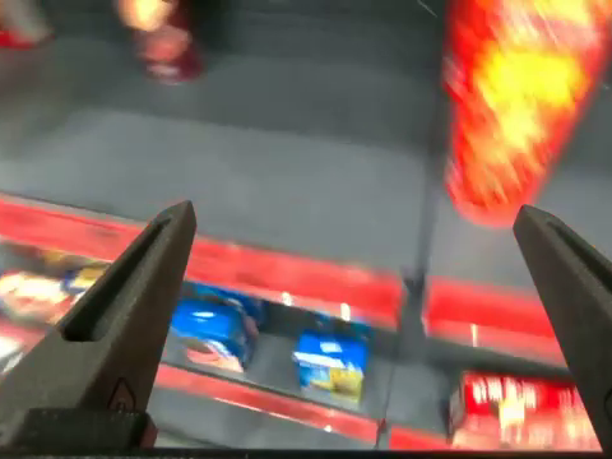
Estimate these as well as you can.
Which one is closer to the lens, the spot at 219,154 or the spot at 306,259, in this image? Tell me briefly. The spot at 306,259 sits closer.
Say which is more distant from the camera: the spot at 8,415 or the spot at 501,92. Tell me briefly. The spot at 501,92 is the more distant one.
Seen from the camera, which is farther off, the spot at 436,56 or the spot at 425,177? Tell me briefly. Farther: the spot at 436,56
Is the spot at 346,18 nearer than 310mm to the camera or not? nope
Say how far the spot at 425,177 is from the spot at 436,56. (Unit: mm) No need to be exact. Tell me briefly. Just about 189mm.
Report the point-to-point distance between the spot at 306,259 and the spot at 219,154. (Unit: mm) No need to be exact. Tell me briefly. Roughly 151mm.
